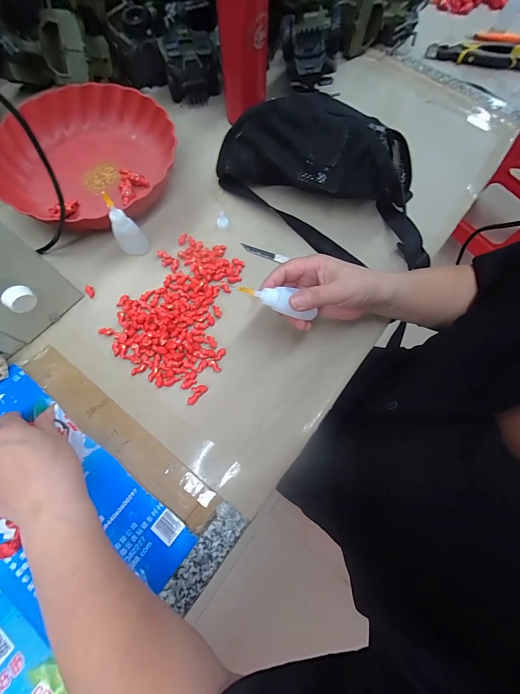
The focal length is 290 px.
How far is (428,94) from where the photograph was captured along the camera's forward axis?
0.522 m

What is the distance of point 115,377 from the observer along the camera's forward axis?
339 mm

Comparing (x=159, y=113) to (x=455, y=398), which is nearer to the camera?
(x=159, y=113)

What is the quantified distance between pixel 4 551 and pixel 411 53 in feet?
3.231

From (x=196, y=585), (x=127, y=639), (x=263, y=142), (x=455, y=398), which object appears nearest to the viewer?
(x=127, y=639)

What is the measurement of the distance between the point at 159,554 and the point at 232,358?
212 millimetres

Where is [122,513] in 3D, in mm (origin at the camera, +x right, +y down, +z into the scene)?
(-140, 170, 292)

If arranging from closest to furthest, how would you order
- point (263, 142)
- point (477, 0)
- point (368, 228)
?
point (263, 142), point (368, 228), point (477, 0)

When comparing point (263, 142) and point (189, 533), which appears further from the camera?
point (263, 142)

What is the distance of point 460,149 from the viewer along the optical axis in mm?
531

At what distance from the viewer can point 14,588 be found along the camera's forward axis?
0.892 feet

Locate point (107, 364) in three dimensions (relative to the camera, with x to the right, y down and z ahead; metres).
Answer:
(-0.183, 0.021, 0.343)

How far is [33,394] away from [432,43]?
913 mm

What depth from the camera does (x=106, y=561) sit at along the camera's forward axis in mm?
217

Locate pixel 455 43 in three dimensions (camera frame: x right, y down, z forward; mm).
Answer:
(390, -606, 572)

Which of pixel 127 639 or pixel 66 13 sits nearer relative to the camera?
pixel 127 639

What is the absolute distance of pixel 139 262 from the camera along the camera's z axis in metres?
0.391

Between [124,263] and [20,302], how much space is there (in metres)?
0.137

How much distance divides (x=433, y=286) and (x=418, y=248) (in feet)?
0.273

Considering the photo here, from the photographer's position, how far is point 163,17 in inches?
16.05

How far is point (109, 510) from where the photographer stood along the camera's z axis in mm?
293

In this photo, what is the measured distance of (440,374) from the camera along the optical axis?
477 mm

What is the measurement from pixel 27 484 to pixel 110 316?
0.201 meters
